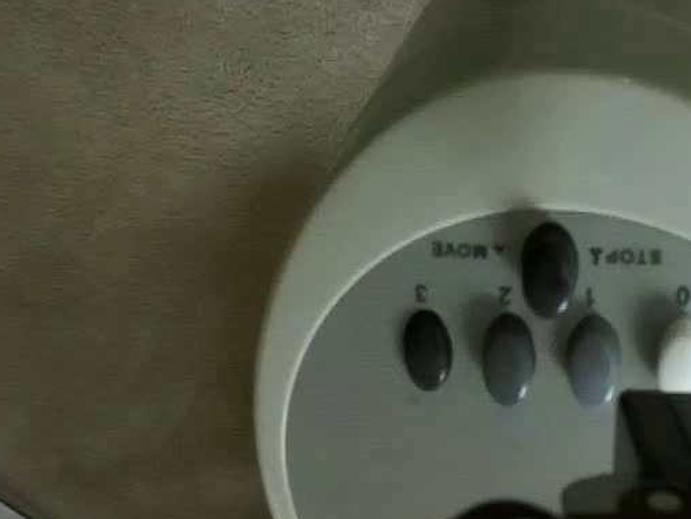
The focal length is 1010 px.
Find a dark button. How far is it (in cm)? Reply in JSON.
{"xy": [551, 251], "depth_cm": 19.3}
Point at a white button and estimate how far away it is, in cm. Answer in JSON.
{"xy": [684, 354], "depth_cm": 19.5}
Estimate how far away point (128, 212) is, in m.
1.12
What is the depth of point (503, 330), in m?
0.20
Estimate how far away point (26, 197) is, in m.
1.13
